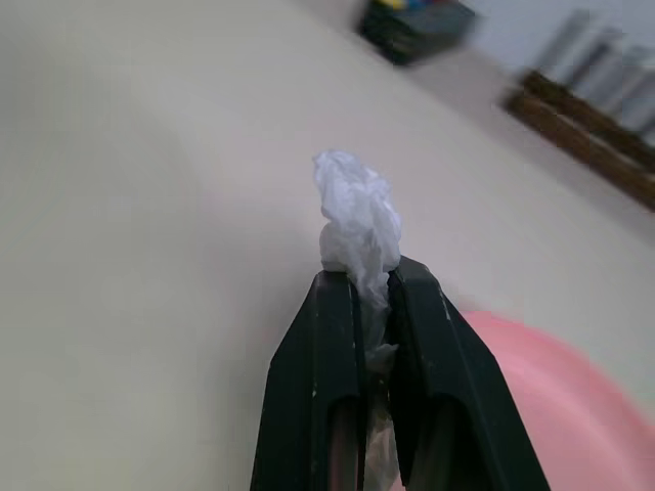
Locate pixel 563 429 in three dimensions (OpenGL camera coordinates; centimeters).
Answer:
(13.0, -9.9, -21.5)

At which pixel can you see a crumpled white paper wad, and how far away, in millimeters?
(356,220), 81 millimeters

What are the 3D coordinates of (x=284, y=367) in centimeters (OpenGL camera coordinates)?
(-0.6, -1.9, -6.4)

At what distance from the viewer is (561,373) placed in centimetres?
22.9

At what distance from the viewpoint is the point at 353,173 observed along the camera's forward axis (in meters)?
0.094

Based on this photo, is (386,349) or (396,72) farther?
(396,72)

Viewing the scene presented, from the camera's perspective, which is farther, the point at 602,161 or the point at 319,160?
the point at 602,161

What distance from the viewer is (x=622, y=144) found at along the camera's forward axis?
0.493m

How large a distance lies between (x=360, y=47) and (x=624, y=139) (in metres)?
0.355

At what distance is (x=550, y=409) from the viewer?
21.9cm

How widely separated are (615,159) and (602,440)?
0.383m

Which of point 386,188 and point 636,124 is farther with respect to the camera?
point 636,124

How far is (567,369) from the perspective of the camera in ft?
0.755

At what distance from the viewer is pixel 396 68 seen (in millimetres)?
435

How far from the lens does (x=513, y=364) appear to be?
0.225 meters

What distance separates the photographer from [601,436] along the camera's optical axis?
8.65 inches

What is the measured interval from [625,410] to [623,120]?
0.462 metres

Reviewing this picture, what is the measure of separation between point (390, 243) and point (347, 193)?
14mm
